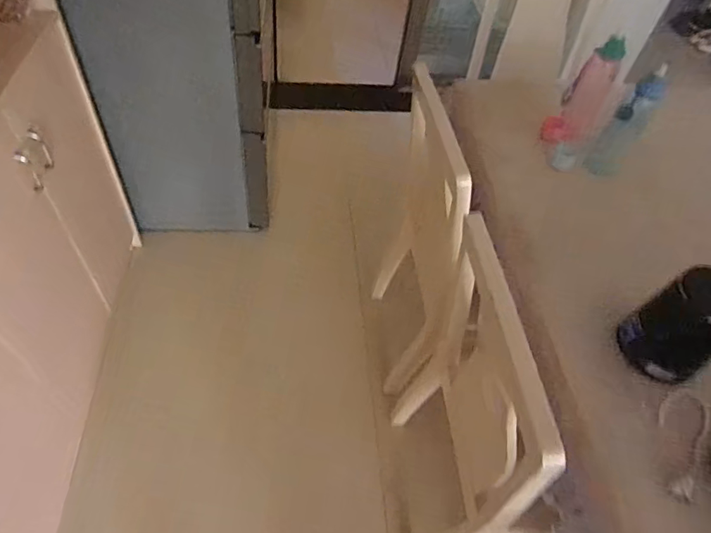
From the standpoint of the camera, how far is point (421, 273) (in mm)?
1318

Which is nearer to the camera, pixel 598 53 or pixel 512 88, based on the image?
pixel 598 53

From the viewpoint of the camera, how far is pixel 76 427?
1326 millimetres

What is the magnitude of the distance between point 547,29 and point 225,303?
150.5 centimetres

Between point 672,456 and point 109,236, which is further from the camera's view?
point 109,236

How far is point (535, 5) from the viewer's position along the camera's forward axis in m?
1.615

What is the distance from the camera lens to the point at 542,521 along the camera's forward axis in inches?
33.86

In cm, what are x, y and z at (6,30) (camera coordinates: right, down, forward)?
(-79.5, -53.6, 102.5)

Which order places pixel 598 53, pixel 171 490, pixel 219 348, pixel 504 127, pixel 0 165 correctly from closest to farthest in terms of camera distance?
1. pixel 0 165
2. pixel 598 53
3. pixel 504 127
4. pixel 171 490
5. pixel 219 348

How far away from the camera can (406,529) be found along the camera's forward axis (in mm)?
1324

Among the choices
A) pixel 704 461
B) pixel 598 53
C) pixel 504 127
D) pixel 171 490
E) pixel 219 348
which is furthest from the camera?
pixel 219 348

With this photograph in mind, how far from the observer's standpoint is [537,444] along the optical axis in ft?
1.887

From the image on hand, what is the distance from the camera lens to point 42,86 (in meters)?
1.019

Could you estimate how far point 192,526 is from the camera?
1.361 meters

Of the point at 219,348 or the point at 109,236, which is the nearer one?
the point at 109,236

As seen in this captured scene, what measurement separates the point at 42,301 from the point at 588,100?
4.570 ft

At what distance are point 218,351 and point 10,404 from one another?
67.1 centimetres

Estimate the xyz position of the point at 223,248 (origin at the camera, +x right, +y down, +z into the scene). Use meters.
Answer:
(-0.510, -0.073, 1.829)

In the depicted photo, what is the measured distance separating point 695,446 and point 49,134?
140.7 cm

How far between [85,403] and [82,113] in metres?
0.812

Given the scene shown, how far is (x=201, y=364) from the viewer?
5.417ft

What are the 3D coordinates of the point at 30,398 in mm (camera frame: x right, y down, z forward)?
(-812, 328, 1176)

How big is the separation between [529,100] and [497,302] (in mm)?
754
